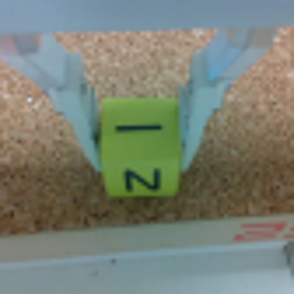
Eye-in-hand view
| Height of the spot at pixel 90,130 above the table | 39 mm |
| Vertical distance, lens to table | 167 mm |
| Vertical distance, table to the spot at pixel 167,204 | 0 mm |
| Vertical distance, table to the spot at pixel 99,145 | 32 mm |
